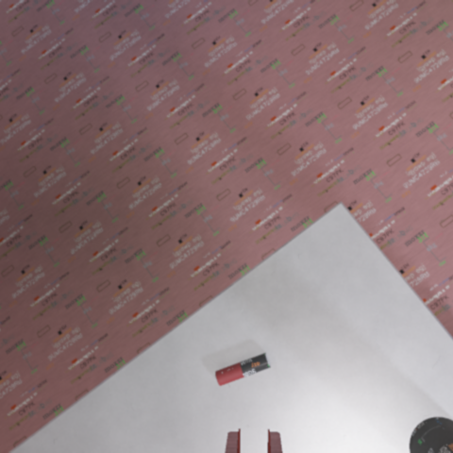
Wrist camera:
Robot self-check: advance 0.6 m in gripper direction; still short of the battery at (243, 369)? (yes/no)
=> no
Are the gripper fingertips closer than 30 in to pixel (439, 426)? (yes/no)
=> yes
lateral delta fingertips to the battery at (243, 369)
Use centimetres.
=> left: 1.0 cm
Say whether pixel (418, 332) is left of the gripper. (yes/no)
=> no
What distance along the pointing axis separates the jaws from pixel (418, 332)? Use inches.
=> 10.1 in
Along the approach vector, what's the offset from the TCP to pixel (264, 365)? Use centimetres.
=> 24.6 cm
